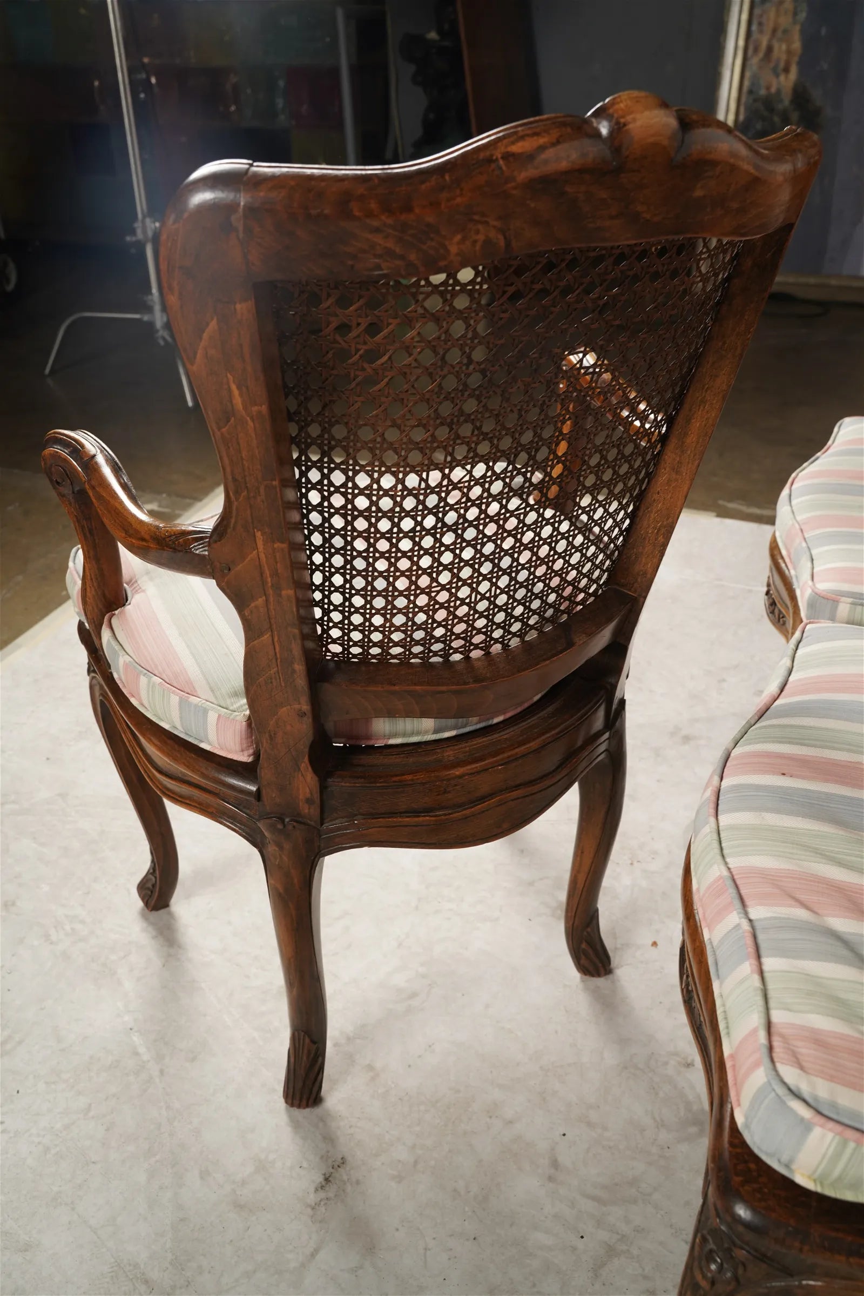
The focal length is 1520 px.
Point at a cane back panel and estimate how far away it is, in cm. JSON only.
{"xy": [483, 437], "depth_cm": 130.5}
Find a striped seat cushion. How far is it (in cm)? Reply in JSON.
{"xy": [206, 665], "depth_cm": 159.1}
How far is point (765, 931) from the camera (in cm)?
129.4
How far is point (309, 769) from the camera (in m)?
1.50
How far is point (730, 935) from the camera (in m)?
1.31
